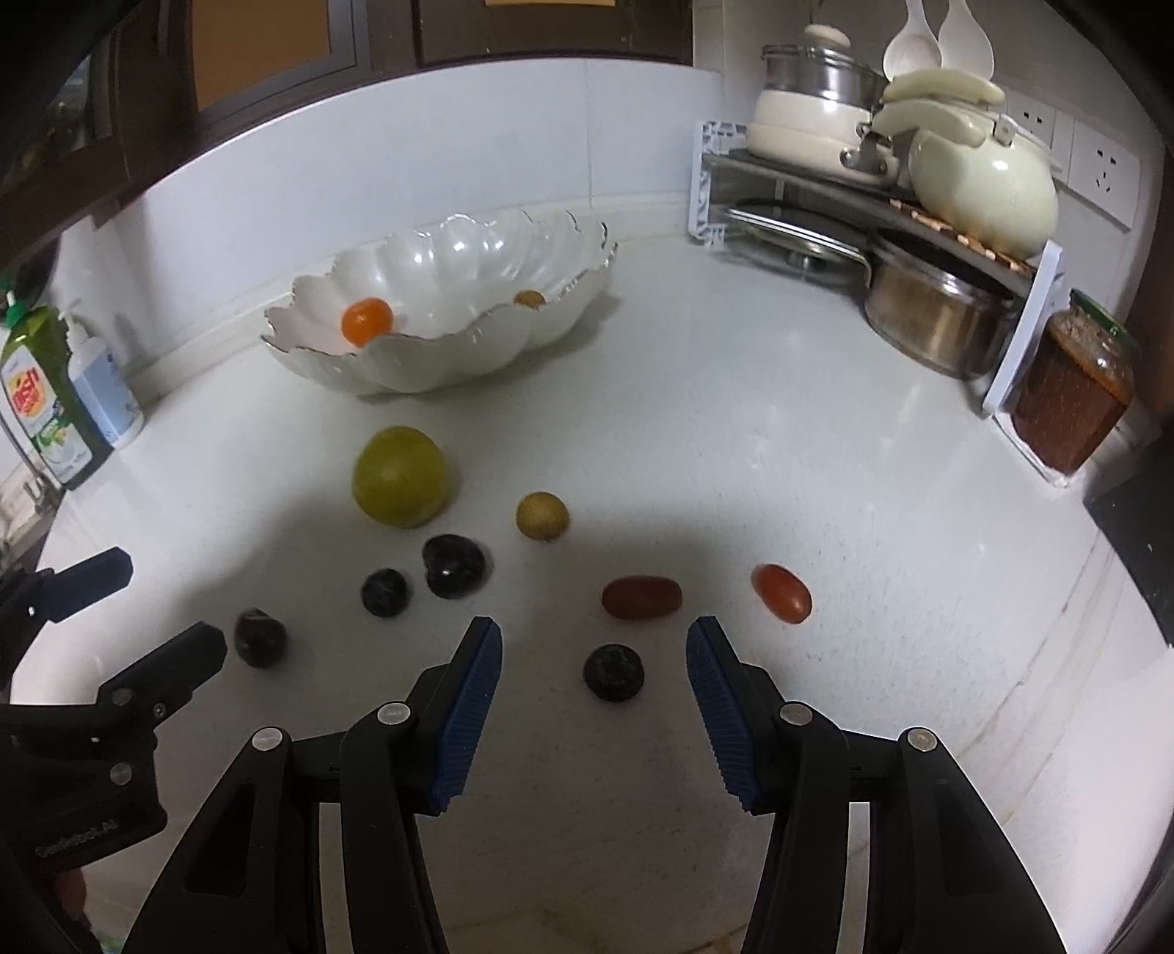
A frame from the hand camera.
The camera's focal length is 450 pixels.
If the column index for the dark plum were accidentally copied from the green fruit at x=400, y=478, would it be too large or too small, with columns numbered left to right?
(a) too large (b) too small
b
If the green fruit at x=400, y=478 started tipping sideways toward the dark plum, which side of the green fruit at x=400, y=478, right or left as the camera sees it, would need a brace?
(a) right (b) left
a
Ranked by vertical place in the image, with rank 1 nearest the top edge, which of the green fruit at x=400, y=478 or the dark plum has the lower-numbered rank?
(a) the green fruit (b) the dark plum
a
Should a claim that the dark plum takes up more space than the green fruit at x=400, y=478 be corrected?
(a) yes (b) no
a
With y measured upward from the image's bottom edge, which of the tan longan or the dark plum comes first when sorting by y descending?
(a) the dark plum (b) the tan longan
b
